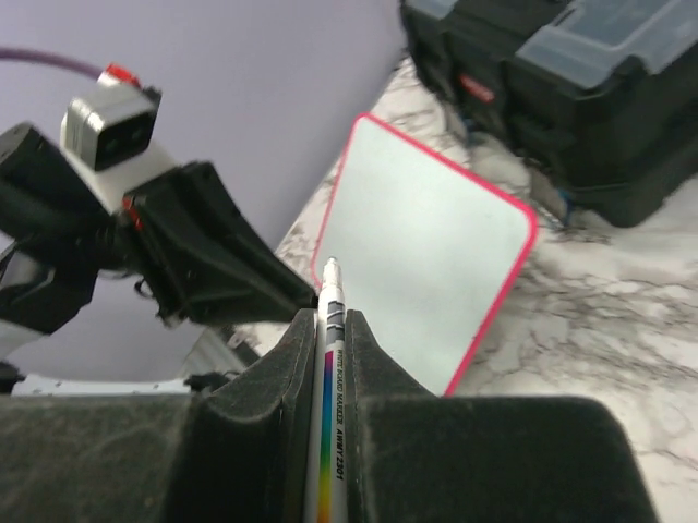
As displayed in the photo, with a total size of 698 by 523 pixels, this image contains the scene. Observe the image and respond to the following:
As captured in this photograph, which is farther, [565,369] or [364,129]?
[364,129]

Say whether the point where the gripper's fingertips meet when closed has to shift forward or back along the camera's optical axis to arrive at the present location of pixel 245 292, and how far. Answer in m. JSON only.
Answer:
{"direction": "forward", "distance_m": 0.127}

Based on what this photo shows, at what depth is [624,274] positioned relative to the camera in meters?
0.463

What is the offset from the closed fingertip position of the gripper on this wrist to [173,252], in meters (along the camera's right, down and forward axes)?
(-0.105, -0.027, 0.118)

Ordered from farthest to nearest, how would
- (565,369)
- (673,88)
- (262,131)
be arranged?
(262,131) > (565,369) > (673,88)

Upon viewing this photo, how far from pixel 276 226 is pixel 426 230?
0.481 metres

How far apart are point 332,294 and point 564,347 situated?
39.8cm

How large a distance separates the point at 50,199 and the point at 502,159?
1.845ft

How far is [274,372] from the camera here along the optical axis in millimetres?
90

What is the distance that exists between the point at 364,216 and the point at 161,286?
348 millimetres

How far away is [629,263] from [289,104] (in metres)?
0.645

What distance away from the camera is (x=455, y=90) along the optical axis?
565 mm

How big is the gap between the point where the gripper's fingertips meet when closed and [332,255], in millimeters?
522

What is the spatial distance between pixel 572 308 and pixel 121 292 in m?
0.716

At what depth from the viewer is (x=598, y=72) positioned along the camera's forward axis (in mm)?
349

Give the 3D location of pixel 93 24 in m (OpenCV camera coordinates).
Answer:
(-0.374, -0.347, 0.612)

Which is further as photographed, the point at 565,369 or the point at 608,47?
the point at 565,369

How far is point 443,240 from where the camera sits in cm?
46.3

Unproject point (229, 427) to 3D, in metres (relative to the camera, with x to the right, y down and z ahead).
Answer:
(-0.011, 0.014, 0.038)

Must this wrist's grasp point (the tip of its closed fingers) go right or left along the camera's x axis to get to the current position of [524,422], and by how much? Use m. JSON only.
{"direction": "right", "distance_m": 0.020}

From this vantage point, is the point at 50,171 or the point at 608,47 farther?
the point at 608,47

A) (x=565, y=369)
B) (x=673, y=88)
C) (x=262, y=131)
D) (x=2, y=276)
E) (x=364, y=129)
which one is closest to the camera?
(x=2, y=276)

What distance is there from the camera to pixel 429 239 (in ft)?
1.580

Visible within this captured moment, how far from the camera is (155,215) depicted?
0.829ft

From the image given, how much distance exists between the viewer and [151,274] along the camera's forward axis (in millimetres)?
282

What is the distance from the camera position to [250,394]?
0.077 metres

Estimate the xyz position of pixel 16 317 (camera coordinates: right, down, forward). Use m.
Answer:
(-0.264, 0.042, 0.334)
